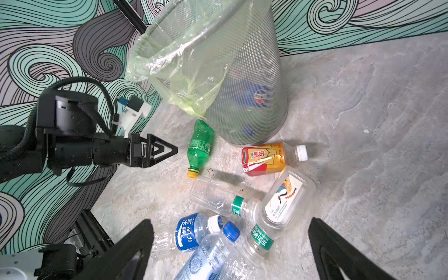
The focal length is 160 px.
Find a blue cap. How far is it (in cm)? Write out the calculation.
Pixel: (231, 230)
Endpoints: (225, 225), (237, 237)
Size in pixels = sqrt((237 - 225)^2 + (237 - 225)^2) = 17 px
Actual size: about 3.1 cm
Depth = focal length * actual size / size in pixels = 160 * 3.1 / 17 = 29.2 cm
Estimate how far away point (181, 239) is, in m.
0.312
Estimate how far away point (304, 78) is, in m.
0.447
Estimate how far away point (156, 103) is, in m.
0.824
